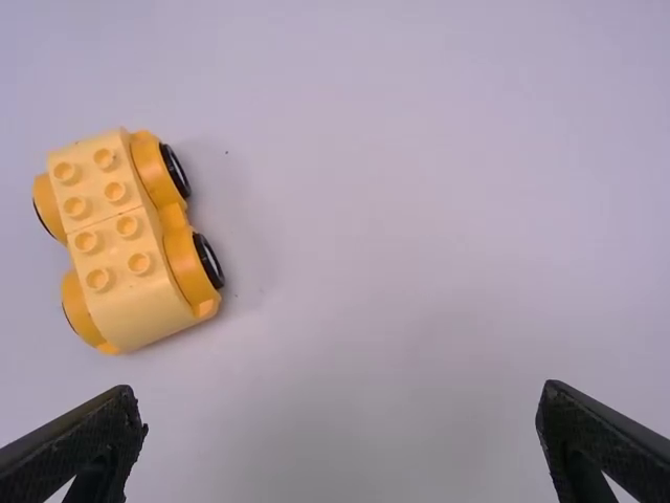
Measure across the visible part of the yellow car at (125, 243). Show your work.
True size ~ 8.8 cm
Endpoints: (86, 140), (161, 339)
Size in the image = sqrt((161 - 86)**2 + (339 - 140)**2) = 213 px
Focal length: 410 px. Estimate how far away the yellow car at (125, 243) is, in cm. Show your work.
Distance = focal length * true size / size in the image = 410 * 8.8 / 213 = 16.9 cm
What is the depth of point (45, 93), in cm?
21.5
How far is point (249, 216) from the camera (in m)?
0.202
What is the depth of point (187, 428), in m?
0.176
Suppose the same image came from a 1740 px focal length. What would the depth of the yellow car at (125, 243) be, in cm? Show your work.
Distance = focal length * true size / size in the image = 1740 * 8.8 / 213 = 71.9 cm
